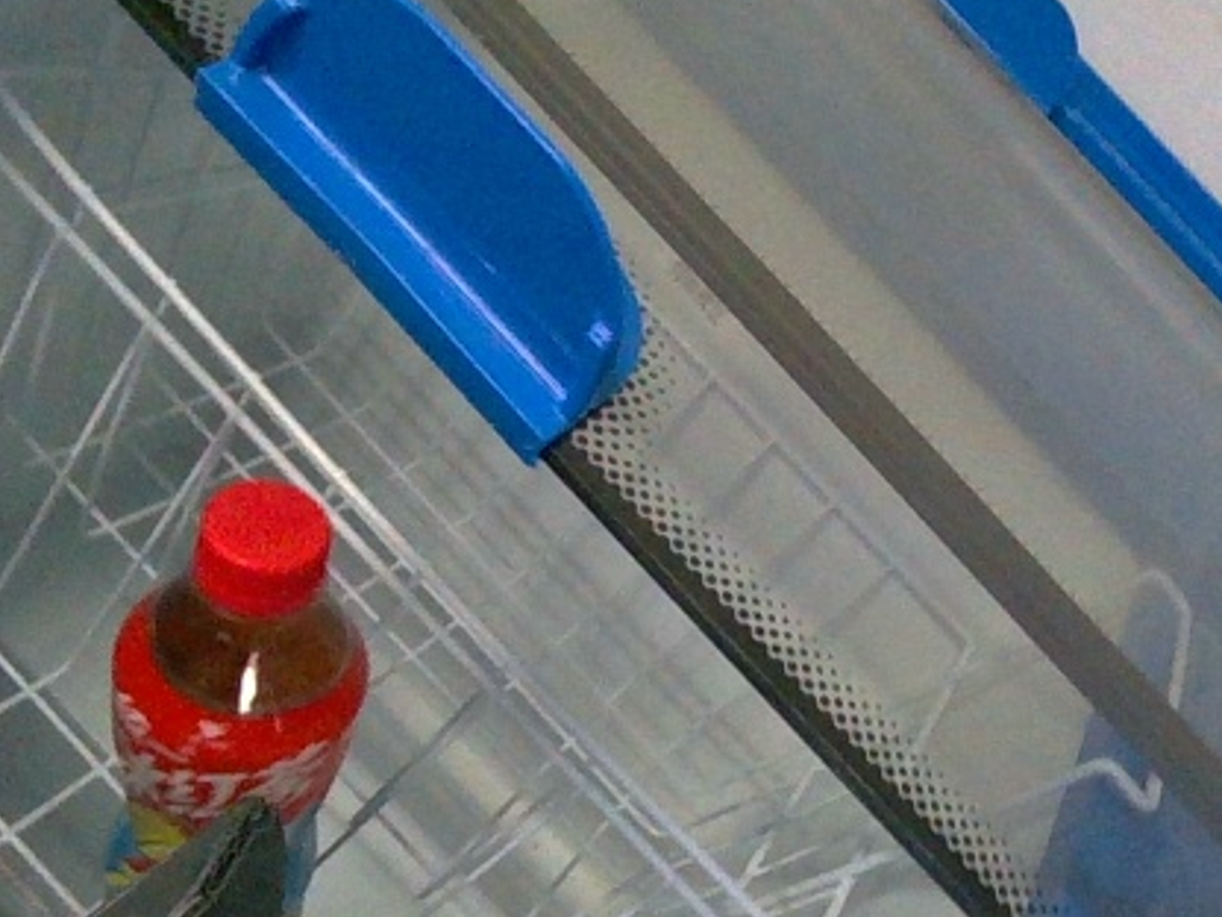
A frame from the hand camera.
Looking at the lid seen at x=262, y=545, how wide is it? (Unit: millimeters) In reality, the lid seen at x=262, y=545 is 27 millimeters wide.
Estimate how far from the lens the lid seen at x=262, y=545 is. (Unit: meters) In camera coordinates, the lid seen at x=262, y=545 has a depth of 0.264 meters.
